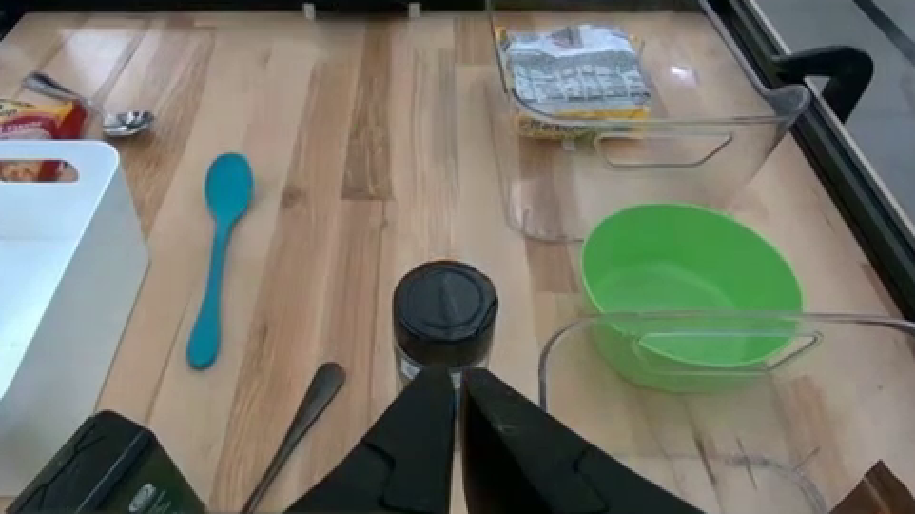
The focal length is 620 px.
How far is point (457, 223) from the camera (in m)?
0.44
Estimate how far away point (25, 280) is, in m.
0.41
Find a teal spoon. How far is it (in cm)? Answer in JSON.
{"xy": [229, 179], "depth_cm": 45.4}
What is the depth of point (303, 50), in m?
0.59
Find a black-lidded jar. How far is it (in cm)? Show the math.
Pixel: (444, 301)
Endpoints: (394, 324), (493, 324)
Size in the image = 493 - 394 = 99 px
Physical size: about 4.0 cm
Distance from the camera = focal length * physical size / size in the image = 620 * 4.0 / 99 = 25.1 cm
